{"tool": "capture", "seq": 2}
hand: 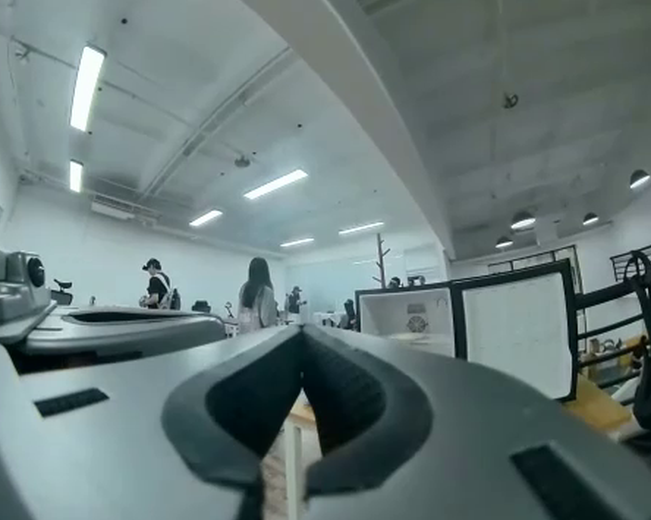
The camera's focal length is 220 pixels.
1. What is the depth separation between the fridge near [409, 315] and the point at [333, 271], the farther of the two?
5.19 metres
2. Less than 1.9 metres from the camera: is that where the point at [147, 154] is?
no
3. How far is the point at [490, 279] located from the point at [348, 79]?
1.00 metres
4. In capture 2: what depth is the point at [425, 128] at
2.88 metres
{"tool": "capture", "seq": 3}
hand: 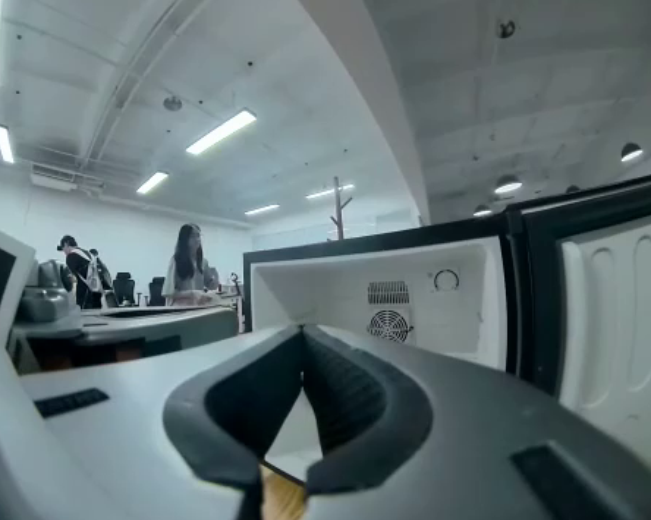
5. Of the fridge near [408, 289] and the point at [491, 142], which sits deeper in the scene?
the point at [491, 142]
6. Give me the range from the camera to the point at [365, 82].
0.96 metres
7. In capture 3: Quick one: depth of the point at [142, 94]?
1.85 metres
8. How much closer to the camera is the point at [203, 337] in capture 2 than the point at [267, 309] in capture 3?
0.30 metres
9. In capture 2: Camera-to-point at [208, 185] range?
4.14 metres
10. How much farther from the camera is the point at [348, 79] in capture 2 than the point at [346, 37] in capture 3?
0.15 metres
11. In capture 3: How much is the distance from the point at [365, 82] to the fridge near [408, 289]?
1.13 metres
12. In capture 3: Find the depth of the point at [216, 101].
2.40 metres
